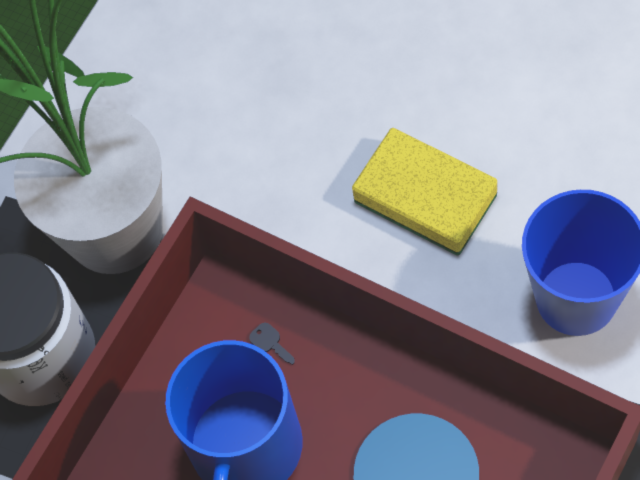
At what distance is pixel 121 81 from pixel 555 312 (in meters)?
0.363

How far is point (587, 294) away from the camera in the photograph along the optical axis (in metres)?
1.271

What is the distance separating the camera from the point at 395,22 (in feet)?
4.574

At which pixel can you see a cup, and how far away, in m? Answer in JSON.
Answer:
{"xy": [581, 258], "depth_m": 1.276}

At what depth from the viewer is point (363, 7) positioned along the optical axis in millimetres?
1403

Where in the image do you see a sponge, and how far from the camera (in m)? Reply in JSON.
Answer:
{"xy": [425, 191], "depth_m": 1.294}

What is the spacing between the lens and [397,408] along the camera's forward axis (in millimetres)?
1246

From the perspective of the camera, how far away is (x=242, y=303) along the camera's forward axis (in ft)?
4.246

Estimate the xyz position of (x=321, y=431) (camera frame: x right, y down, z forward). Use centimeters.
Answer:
(0.1, 14.6, 124.4)

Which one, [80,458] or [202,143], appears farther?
[202,143]

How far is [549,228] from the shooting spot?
4.029 ft

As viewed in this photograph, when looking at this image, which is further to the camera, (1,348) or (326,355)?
(326,355)

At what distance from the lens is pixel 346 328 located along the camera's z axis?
1.277 meters

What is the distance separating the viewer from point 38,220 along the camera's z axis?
122.8cm

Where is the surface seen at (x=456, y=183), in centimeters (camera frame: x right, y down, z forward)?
(10.9, -4.5, 129.5)

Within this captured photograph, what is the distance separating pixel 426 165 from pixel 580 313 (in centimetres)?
19.0

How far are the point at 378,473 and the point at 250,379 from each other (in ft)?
0.392

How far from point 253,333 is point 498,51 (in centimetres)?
32.3

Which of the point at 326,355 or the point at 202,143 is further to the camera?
the point at 202,143
